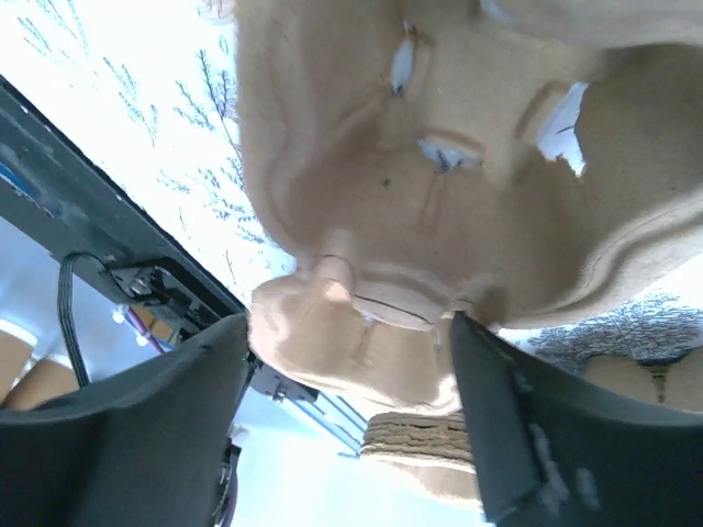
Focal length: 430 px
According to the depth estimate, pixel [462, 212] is 13 cm from the camera.
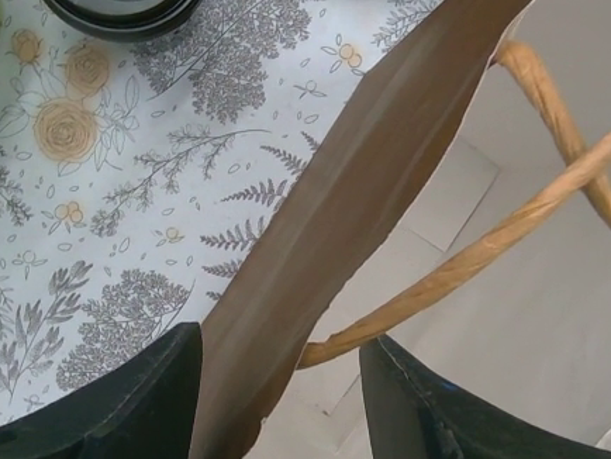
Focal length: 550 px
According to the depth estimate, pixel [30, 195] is 35 cm from the camera.
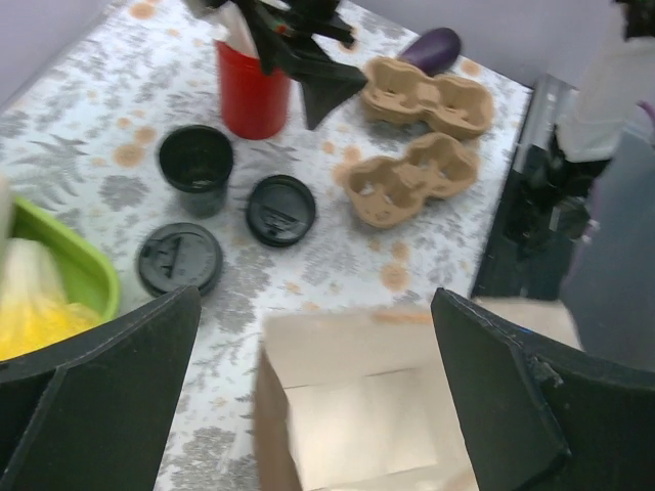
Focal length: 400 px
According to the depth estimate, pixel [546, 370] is 8 cm from the camera.
